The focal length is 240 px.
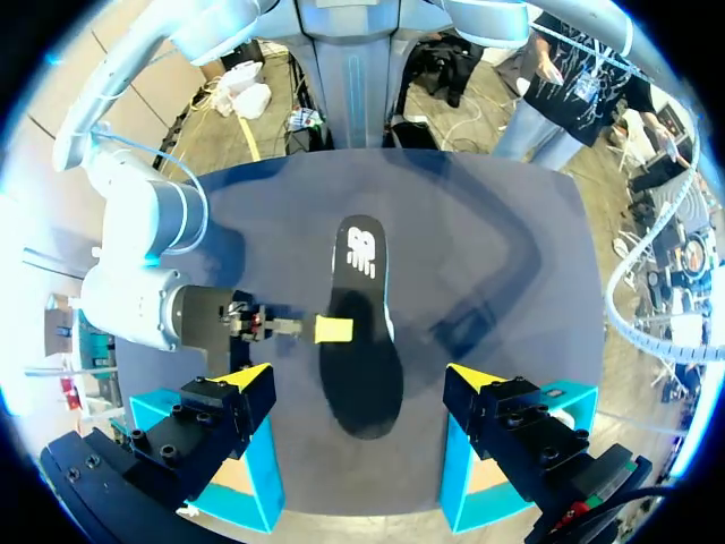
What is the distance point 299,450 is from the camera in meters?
0.438

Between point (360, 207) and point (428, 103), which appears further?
point (428, 103)

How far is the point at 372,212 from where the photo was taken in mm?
532

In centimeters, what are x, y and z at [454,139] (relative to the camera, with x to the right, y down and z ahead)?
(68.8, -100.6, 144.6)

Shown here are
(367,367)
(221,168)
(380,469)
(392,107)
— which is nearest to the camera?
(367,367)

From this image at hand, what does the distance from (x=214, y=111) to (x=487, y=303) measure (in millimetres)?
2663

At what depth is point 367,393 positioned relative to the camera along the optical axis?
0.235 m

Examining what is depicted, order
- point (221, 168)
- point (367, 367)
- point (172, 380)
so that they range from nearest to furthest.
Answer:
point (367, 367), point (172, 380), point (221, 168)

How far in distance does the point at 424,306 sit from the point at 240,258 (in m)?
0.435

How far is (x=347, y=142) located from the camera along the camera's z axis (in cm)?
89.3

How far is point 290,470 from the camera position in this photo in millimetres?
426

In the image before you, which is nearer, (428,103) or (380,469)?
(380,469)

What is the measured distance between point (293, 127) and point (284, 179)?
783 mm

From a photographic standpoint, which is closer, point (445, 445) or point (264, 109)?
point (445, 445)

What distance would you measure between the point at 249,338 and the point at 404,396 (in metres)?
0.373

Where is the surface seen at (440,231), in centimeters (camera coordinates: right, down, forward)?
(18.2, -10.5, 52.1)

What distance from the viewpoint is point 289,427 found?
0.449 m

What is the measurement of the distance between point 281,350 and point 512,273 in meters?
0.566

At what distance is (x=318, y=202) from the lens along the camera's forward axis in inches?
21.30

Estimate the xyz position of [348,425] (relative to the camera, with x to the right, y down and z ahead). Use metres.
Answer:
(-0.014, 0.165, 0.232)

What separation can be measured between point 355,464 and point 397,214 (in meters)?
0.588

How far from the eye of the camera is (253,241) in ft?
1.733

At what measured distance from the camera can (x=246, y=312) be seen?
0.195 meters
